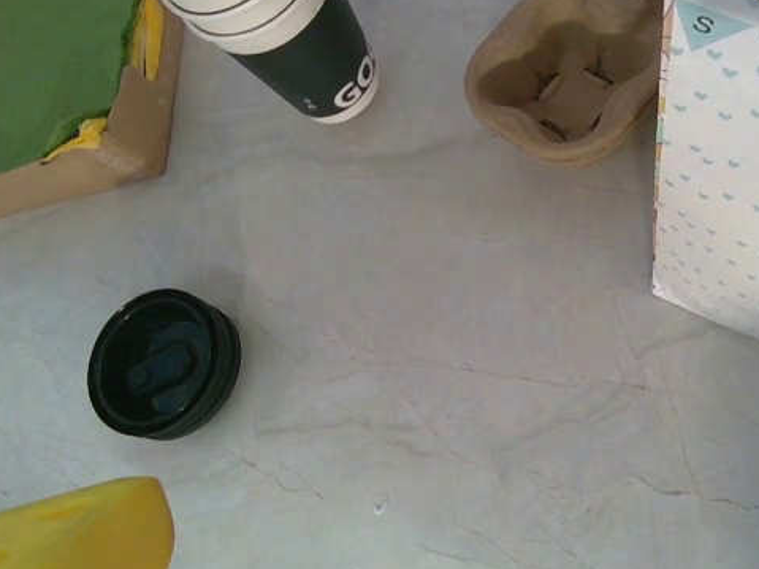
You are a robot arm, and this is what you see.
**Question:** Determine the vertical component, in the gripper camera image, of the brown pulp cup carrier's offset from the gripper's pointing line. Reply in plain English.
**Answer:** 0.9 cm up in the wrist view.

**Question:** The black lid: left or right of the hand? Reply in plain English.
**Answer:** Left, no doubt.

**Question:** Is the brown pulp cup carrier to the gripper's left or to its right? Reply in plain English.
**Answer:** Right, I think.

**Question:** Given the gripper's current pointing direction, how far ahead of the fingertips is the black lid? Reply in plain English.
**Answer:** Roughly 26.0 cm.

